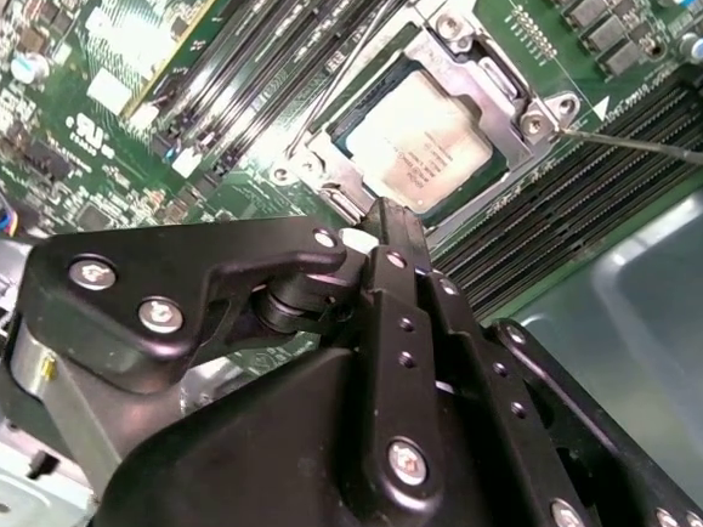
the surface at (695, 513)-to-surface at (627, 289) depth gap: 10.0 centimetres.
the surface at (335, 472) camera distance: 6.8 centimetres.
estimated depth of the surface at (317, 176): 18.8 centimetres.
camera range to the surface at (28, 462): 16.6 centimetres.
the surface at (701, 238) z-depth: 17.8 centimetres.
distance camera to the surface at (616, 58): 15.9 centimetres.
